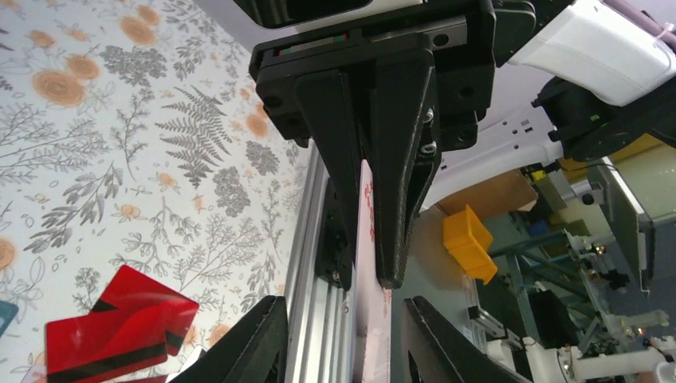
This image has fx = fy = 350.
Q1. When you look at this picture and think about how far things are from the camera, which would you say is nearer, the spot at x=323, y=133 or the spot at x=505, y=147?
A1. the spot at x=323, y=133

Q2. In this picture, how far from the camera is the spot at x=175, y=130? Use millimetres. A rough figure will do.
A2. 426 millimeters

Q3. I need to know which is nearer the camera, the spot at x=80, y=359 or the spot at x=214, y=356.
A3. the spot at x=214, y=356

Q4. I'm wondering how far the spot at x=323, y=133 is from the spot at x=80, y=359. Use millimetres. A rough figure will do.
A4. 285 millimeters

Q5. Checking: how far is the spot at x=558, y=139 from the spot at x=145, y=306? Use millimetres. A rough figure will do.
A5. 455 millimeters

